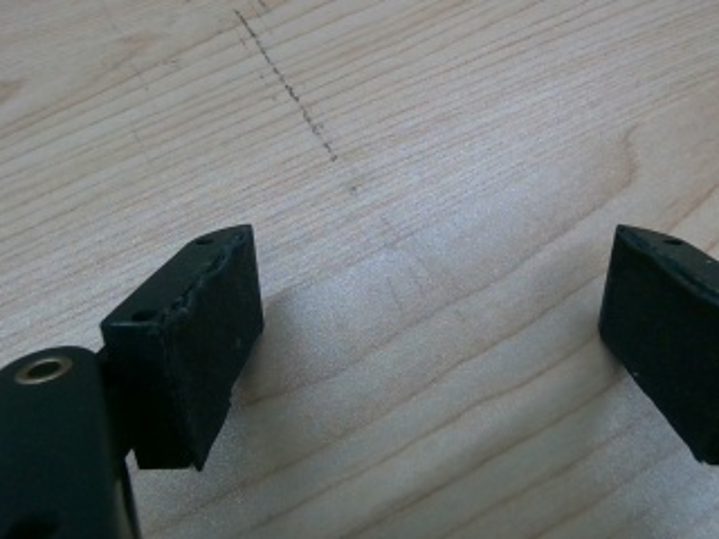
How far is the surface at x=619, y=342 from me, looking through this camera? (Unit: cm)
Around 9.0 cm.
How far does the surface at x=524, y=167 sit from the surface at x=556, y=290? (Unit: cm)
Around 3.4 cm.
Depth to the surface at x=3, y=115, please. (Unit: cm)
Around 13.6 cm.
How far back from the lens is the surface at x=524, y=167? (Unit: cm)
Around 12.1 cm.
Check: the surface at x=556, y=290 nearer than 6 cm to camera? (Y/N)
N.
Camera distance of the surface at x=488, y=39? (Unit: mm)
Around 140 mm.
